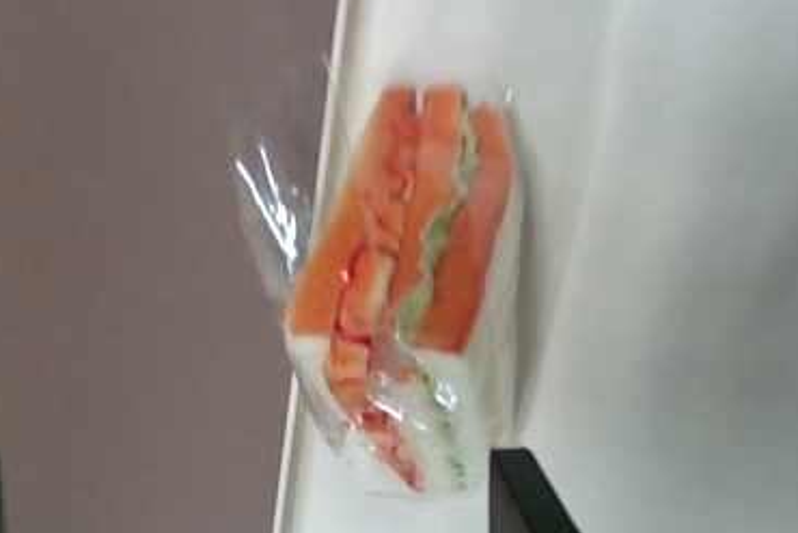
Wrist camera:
Q: Please give the horizontal and the vertical move that line up the jaws with the tray at <743, 67>. [centimeters] Tell me briefly.
A: The offset is 14.1 centimeters right and 7.2 centimeters up.
Q: Would the gripper still be short of the tray at <743, 67> after advancing 20 centimeters in the direction it points?
A: nope
